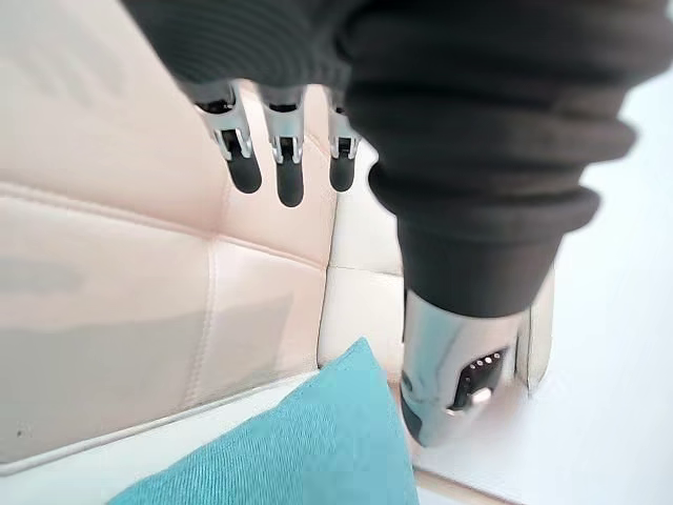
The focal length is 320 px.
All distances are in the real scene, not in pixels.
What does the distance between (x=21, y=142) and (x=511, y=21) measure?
0.806ft

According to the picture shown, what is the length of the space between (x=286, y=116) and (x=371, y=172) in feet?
0.276

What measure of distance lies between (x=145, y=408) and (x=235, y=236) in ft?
0.560

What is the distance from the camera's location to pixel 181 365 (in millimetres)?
283

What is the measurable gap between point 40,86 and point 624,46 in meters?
0.264

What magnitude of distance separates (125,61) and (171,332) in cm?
20.6

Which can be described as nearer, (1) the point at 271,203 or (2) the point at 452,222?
(2) the point at 452,222

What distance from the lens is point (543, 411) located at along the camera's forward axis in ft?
2.386

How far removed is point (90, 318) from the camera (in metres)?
0.215

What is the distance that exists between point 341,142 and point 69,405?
0.237 metres

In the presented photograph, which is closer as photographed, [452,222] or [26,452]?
[452,222]

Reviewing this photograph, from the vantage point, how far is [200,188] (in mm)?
291

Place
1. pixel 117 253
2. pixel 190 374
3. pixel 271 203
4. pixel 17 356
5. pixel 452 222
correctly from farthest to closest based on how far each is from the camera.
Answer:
pixel 271 203 → pixel 190 374 → pixel 117 253 → pixel 17 356 → pixel 452 222

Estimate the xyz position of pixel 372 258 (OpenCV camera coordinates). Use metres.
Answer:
(0.050, -0.005, 0.584)

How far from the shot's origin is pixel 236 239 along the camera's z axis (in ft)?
1.106

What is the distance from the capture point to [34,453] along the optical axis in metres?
0.188

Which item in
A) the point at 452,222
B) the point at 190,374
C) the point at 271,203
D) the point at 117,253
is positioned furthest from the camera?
the point at 271,203

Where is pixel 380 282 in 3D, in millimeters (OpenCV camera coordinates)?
(63, 39, 576)

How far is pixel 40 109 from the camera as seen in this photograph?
0.601ft

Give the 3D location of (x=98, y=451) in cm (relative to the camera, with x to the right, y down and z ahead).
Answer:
(-17.1, 13.2, 22.1)

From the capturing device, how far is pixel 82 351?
0.211 m

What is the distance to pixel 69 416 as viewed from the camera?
20.6 cm

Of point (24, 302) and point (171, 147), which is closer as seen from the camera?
point (24, 302)
